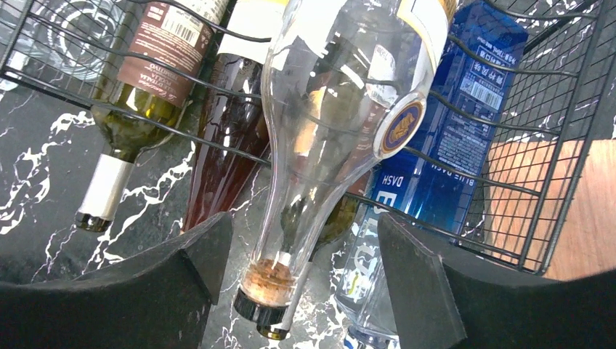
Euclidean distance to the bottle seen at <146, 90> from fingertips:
7.7 inches
